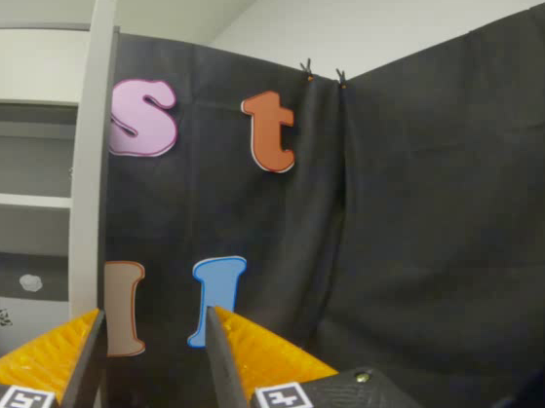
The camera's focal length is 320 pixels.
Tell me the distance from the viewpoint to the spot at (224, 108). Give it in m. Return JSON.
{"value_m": 0.838}

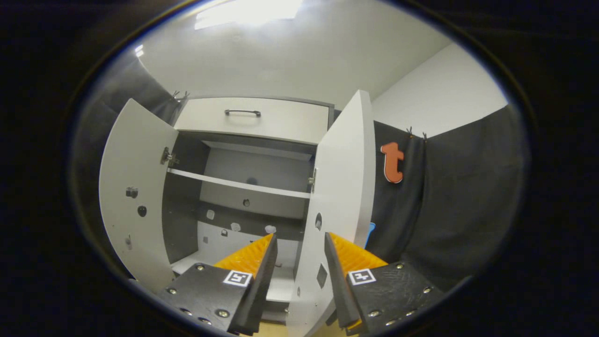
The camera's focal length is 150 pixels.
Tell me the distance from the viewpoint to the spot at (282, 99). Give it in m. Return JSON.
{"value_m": 0.420}

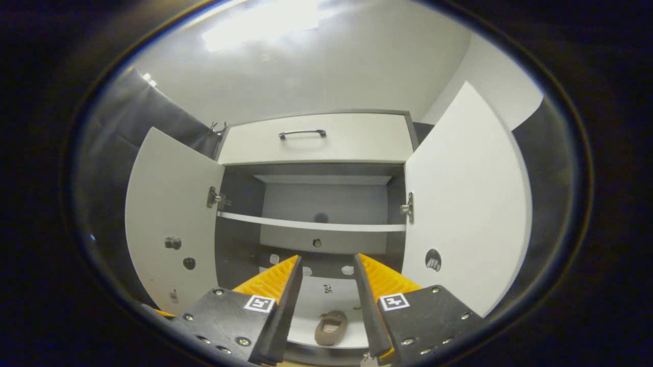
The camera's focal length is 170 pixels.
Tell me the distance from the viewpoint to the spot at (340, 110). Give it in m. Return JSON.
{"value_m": 0.393}

